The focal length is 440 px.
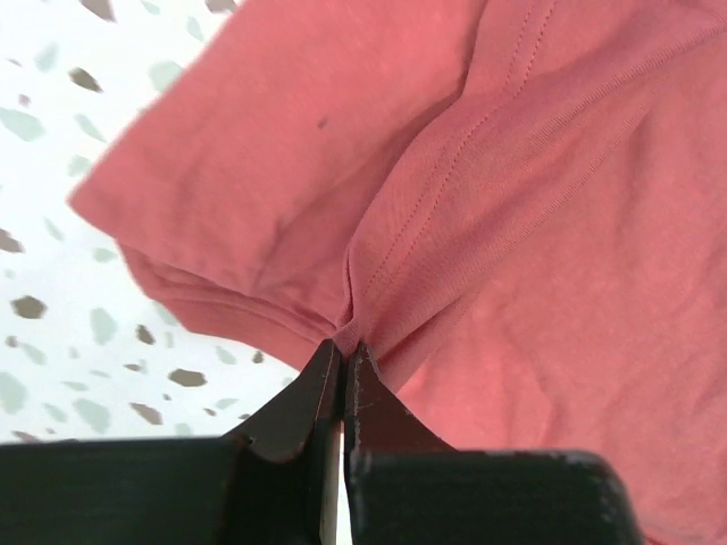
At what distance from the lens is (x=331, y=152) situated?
0.18m

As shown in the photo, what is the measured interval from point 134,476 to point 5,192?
9.47 inches

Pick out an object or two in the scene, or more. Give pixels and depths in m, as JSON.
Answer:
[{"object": "cloth", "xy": [476, 203], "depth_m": 0.156}]

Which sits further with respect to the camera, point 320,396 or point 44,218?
point 44,218

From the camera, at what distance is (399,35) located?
0.518ft

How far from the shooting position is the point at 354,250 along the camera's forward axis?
14.9 cm

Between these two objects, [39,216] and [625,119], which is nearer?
[625,119]

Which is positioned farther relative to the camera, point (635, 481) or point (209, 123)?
point (635, 481)

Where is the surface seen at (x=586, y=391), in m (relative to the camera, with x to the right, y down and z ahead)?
(0.106, 0.056, 0.215)

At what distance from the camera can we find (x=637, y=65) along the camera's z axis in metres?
0.15

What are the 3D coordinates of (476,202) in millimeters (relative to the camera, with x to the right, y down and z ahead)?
(37, -26, 156)

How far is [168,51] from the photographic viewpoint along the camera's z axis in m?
0.17

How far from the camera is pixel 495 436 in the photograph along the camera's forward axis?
0.770 feet

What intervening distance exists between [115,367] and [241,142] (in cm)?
15.7

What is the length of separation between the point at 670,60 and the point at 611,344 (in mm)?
120

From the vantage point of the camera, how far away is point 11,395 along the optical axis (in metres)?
0.27

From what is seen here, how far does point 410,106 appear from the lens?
0.17 meters

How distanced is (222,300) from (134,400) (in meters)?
0.10
